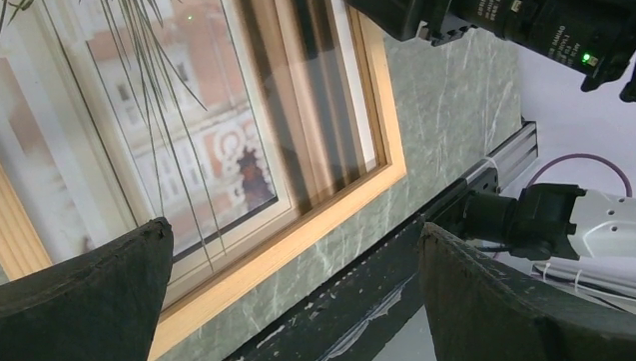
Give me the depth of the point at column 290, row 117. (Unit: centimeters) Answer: 36 cm
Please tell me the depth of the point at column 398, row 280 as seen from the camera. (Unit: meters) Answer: 0.50 m
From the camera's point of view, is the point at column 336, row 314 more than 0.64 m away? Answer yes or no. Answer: No
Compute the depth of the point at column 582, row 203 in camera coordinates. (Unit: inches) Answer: 19 in
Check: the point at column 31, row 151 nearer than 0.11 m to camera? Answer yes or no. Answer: No
